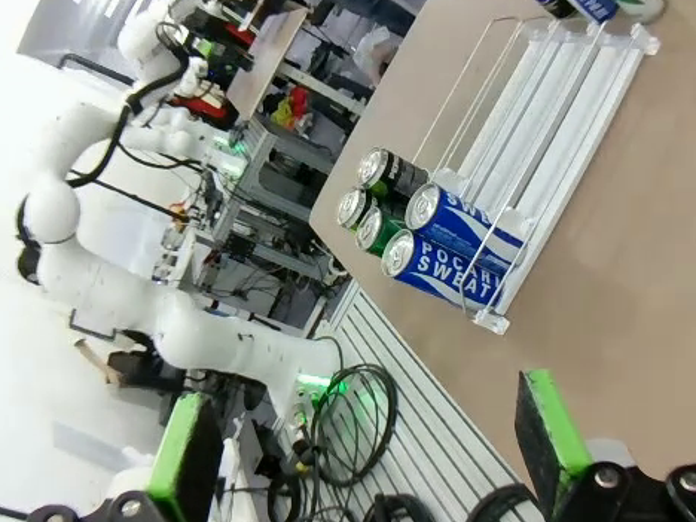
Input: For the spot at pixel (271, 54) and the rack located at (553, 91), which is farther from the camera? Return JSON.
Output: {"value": "spot at pixel (271, 54)"}
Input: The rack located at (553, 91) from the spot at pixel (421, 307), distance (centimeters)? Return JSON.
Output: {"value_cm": 33.6}
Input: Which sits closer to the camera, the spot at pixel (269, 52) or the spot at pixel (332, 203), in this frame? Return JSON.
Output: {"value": "spot at pixel (332, 203)"}
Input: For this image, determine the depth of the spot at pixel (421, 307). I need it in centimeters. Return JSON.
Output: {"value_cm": 72.3}
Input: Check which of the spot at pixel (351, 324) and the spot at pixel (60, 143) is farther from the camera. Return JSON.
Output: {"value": "spot at pixel (351, 324)"}
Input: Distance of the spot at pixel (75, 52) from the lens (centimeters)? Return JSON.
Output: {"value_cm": 395.8}
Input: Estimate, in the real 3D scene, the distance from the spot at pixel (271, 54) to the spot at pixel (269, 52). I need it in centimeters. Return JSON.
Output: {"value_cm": 2.0}
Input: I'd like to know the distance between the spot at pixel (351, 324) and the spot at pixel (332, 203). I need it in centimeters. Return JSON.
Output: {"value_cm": 26.4}
